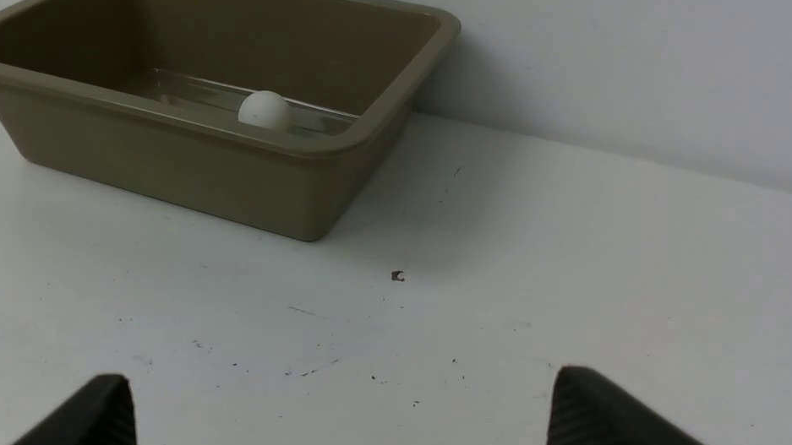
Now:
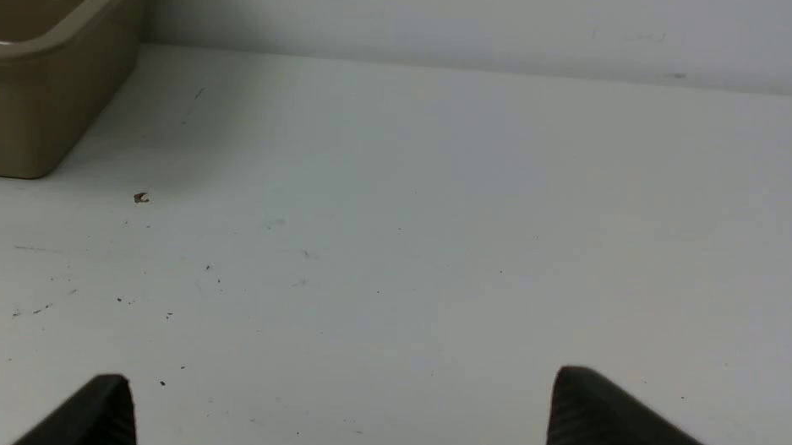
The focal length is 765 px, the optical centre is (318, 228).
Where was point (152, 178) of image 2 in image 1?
[409, 257]
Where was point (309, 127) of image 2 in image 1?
[564, 225]
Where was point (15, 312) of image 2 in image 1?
[285, 372]
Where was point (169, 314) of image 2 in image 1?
[415, 402]
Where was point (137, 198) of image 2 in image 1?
[394, 275]
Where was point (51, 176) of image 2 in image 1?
[322, 240]
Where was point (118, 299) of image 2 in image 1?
[371, 377]
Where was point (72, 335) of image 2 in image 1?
[330, 405]
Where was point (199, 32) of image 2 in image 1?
[465, 107]
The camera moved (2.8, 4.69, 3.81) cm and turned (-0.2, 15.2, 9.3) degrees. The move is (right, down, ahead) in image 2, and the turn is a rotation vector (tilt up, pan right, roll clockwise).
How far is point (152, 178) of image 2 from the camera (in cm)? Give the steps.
In image 1: (409, 257)
Lens distortion: small
With the camera's turn undone = (409, 257) rotated by (0.2, -15.2, -9.3) degrees = (209, 256)
Disparity in y = 256 − 178 = 78 px
Pixels from centre = 256 − 228 = 28 px
Depth = (focal length × move down − pixels from centre × move ahead) / disparity = (765 × 4.69 − 28 × 3.81) / 78 = (3587.85 − 106.68) / 78 = 3481.17 / 78 = 44.6 cm
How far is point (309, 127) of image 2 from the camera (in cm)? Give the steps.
In image 1: (564, 225)
Lens distortion: small
With the camera's turn undone = (564, 225) rotated by (0.2, -15.2, -9.3) degrees = (350, 201)
Disparity in y = 201 − 127 = 74 px
Pixels from centre = 201 − 228 = -27 px
Depth = (focal length × move down − pixels from centre × move ahead) / disparity = (765 × 4.69 − (-27) × 3.81) / 74 = (3587.85 − (-102.87)) / 74 = 3690.72 / 74 = 49.9 cm
